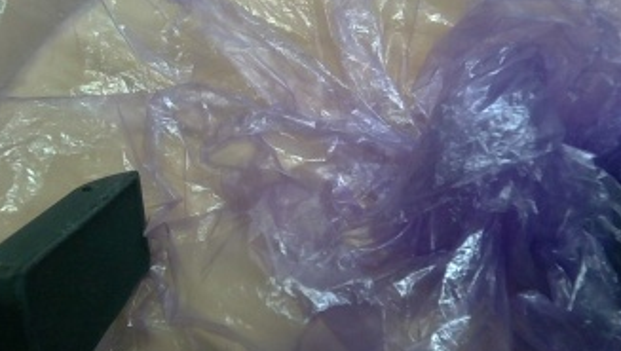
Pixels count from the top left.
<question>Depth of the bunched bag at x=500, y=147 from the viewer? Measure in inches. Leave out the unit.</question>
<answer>3.0</answer>
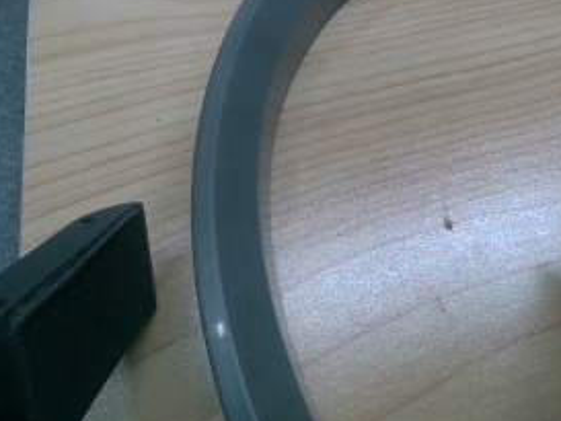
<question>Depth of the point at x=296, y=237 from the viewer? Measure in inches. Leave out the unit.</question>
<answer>4.1</answer>
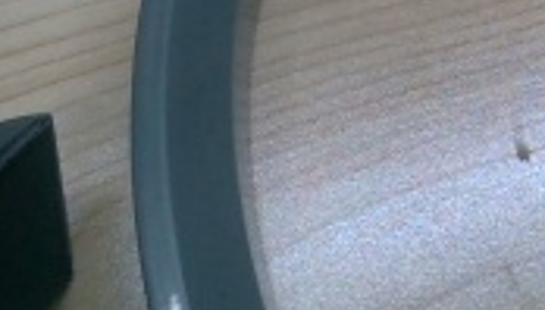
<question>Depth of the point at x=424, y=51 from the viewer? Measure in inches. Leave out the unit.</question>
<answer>4.3</answer>
